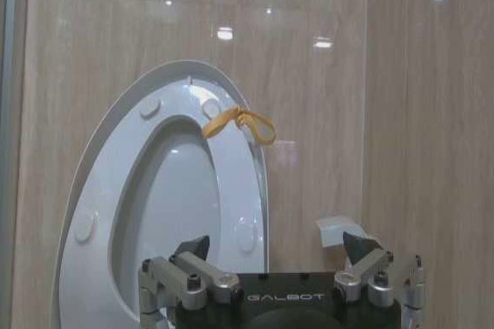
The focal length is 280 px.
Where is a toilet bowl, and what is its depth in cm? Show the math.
Location: (156, 185)
Opposite edges: (66, 210), (266, 210)
Span in pixels = 266 − 66 = 200 px
Actual span ≈ 37.5 cm
Distance = focal length × actual span ÷ span in pixels = 280 × 37.5 ÷ 200 = 52.5 cm
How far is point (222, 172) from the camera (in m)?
0.531
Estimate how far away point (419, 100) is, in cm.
45.2
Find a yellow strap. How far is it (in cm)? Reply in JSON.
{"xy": [244, 117], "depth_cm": 55.0}
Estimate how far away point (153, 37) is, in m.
0.729
